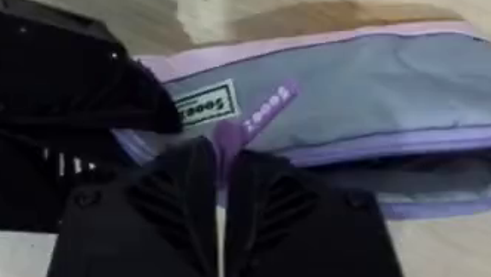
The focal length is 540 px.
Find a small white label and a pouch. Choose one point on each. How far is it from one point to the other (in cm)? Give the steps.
Small white label: at (207, 104), depth ≈ 23.1 cm
Pouch: at (422, 105), depth ≈ 22.8 cm
Difference across the image ≈ 9.0 cm
Depth difference = 23.1 - 22.8 = 0.3 cm
Distance = √(difference across the image² + depth difference²) = √(9.0² + 0.3²) = 9.0 cm
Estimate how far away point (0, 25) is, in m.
0.182
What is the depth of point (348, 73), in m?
0.232
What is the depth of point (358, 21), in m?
0.308
